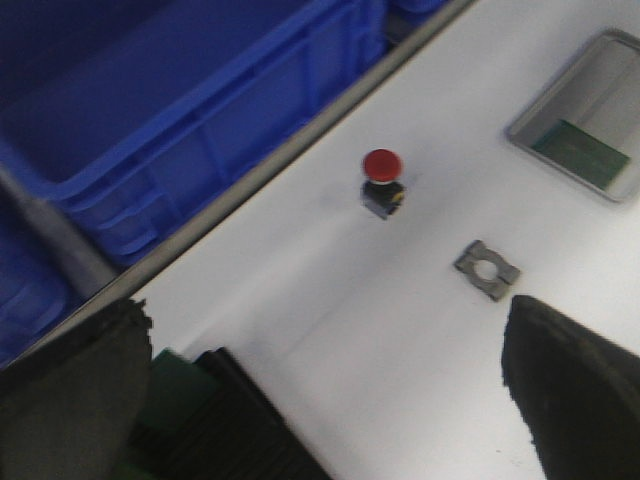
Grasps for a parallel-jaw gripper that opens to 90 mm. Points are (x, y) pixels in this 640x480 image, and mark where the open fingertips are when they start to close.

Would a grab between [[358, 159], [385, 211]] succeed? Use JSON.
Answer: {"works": true}

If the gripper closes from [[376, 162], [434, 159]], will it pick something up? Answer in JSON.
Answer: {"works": false, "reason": "finger_hits_object"}

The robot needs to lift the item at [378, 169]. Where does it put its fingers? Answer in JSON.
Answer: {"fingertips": [[352, 180], [411, 181]]}

